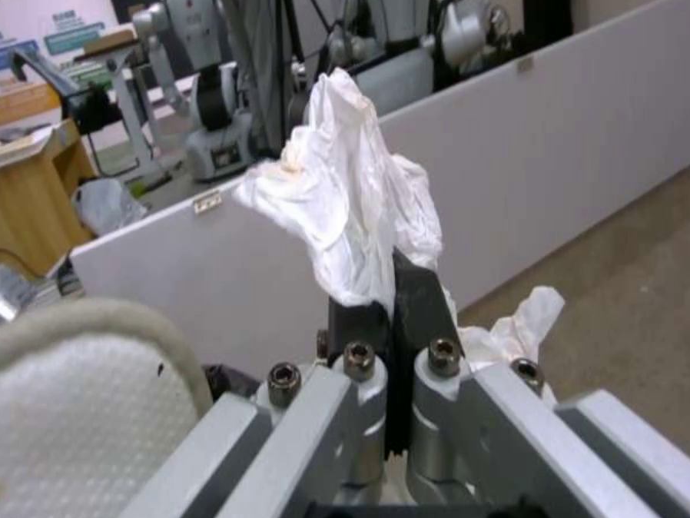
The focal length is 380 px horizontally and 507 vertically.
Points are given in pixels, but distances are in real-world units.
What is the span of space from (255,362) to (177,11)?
3.00 meters

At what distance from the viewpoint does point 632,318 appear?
806 mm

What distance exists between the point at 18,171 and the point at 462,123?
2.54 meters

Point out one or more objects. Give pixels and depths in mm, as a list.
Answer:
- crumpled white tissue (350, 200): 113 mm

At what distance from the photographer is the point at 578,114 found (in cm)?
92.6

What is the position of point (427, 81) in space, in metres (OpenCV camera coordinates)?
(0.294, -0.479, 1.346)

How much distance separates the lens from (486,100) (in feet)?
2.65

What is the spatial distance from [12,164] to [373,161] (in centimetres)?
280.2

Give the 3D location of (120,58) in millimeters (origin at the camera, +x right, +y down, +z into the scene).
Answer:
(-2033, -1358, 3353)

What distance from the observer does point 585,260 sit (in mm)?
978

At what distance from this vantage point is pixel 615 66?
3.077 feet

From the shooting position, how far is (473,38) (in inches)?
45.10

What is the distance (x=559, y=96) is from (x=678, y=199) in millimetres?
513

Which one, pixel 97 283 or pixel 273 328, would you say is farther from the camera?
pixel 273 328

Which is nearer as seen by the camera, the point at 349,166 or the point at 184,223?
the point at 349,166

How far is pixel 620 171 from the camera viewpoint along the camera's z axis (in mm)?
1039

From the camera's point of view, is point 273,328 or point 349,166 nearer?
point 349,166

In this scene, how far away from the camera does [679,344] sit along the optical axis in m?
0.73
